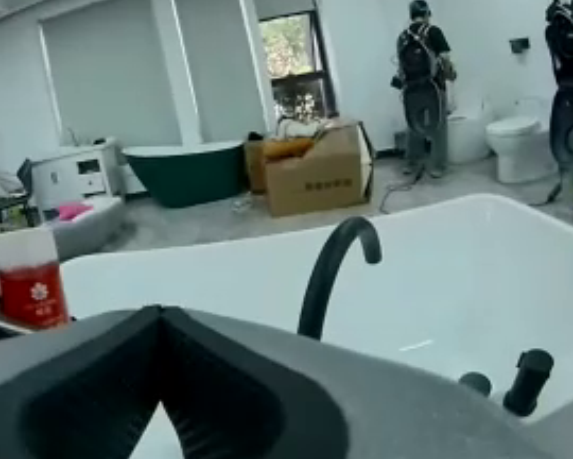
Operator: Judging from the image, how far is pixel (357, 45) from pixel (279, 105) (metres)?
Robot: 1.08
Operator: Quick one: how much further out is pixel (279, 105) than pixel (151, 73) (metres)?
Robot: 0.59
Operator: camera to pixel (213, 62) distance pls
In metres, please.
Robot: 3.13
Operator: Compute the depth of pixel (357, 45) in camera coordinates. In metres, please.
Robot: 3.26
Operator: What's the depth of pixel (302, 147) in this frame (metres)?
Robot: 2.42
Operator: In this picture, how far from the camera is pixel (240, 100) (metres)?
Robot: 3.35
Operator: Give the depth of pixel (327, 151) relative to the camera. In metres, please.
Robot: 2.39
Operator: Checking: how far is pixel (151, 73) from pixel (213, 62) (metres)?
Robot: 0.70
